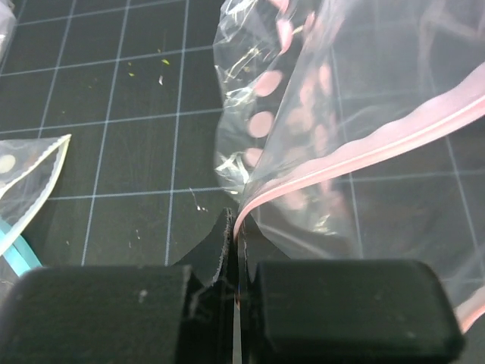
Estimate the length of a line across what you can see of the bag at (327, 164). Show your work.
True size ~ 26.5 cm
Edge pixels: (215, 164), (455, 164)
Size in the image = 455 - 215 = 240 px
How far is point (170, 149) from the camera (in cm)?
37.7
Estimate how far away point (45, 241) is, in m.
0.362
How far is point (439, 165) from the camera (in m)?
0.318
